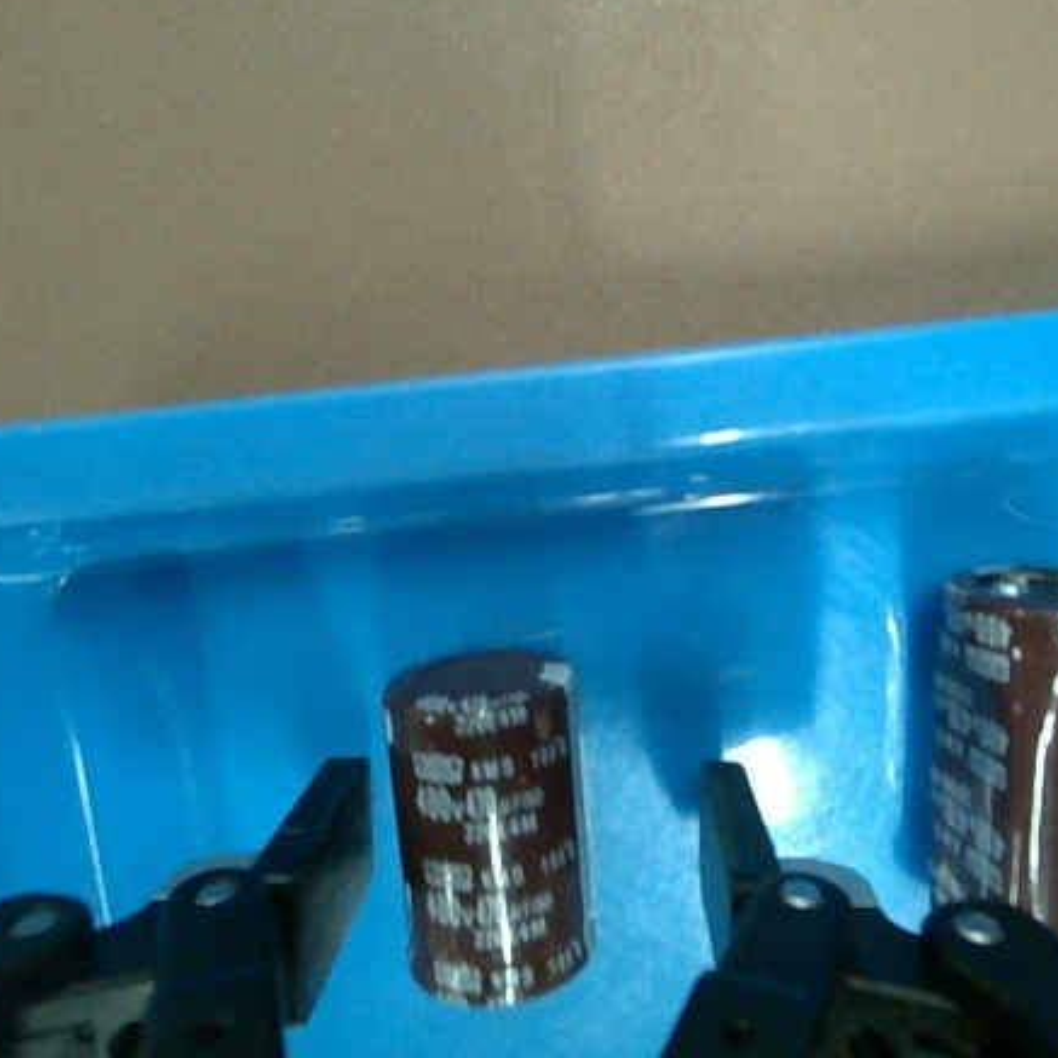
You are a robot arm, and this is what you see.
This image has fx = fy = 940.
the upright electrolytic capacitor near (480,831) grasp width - 2.5 cm.
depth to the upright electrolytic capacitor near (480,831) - 12.5 cm.
